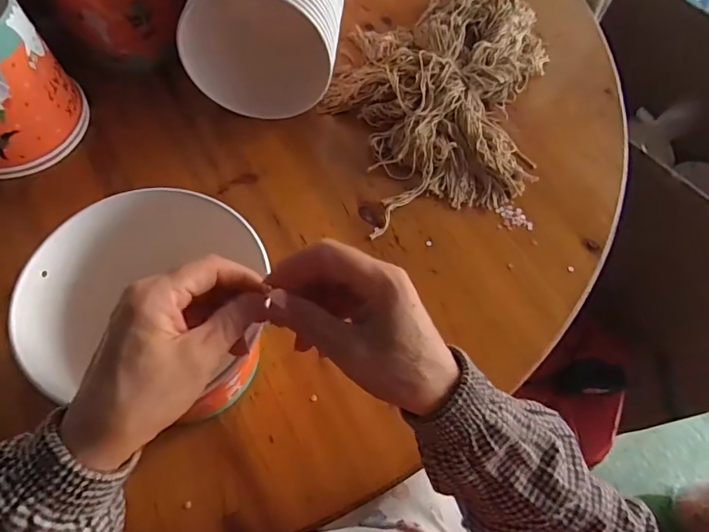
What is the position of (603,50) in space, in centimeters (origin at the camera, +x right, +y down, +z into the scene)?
(35.8, -31.4, 68.1)

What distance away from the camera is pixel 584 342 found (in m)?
0.765

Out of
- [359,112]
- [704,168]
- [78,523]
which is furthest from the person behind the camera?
[704,168]

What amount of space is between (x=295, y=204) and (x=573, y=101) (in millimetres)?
405

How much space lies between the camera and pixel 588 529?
0.307m

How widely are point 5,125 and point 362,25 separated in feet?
1.535

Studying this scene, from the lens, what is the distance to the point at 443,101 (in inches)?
21.88

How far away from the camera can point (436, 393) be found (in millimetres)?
262

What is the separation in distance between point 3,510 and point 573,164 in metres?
0.615

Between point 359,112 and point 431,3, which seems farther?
point 431,3

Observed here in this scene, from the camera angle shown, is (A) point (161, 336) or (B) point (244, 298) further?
(B) point (244, 298)

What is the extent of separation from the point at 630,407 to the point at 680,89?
26.39 inches

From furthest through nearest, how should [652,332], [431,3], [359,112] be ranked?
[652,332], [431,3], [359,112]

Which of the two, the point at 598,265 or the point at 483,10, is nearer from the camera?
the point at 598,265

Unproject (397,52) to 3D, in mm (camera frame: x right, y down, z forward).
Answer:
(52, -265, 572)

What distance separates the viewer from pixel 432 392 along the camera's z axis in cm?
26.0

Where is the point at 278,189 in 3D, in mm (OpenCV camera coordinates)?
(-87, -87, 522)

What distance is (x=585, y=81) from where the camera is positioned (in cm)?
65.0

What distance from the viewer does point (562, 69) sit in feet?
2.143

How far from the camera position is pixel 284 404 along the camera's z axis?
0.414 metres

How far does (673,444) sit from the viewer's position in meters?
1.205

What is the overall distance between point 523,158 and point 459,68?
0.138 meters

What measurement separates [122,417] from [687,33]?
112.2cm
